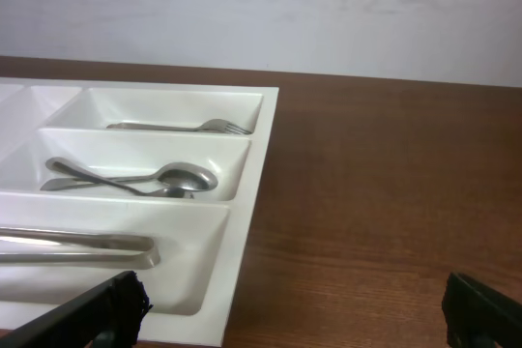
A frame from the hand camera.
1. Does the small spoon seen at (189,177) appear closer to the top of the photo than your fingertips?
Yes.
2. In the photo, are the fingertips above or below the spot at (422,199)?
In the photo, the fingertips are below the spot at (422,199).
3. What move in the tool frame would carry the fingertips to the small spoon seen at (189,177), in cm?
The hand-frame displacement from the fingertips to the small spoon seen at (189,177) is 11.8 centimetres to the left, 8.4 centimetres down and 25.4 centimetres forward.
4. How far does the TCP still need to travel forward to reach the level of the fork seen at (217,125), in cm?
34.7 centimetres.
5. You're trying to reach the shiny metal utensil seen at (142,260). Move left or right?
The answer is left.
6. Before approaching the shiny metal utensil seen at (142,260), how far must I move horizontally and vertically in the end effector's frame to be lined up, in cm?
It's 14.1 centimetres to the left and 12.6 centimetres down.
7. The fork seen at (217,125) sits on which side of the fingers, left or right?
The fork seen at (217,125)? left.
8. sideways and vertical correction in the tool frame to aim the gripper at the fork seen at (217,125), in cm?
To line the gripper up with the fork seen at (217,125) in its own frame, it should move 10.3 centimetres to the left and 4.8 centimetres down.
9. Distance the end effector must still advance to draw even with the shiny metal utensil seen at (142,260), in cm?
16.0 centimetres along the approach axis.
